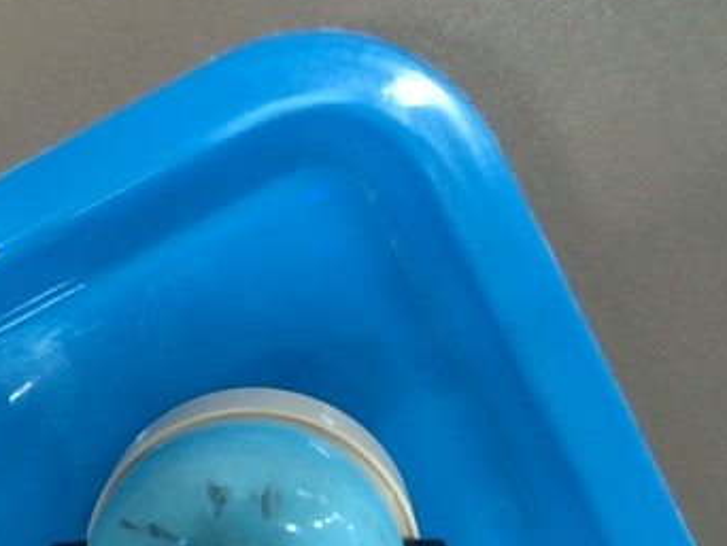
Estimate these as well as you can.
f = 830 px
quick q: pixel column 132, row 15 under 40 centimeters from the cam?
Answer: Yep.
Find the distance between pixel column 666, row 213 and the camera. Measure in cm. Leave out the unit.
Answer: 18.4
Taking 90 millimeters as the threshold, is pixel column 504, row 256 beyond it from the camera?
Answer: Yep.
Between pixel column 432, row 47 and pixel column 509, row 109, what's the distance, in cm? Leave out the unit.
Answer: 2.1
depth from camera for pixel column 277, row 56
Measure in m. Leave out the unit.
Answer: 0.146
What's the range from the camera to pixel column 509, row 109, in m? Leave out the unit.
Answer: 0.180
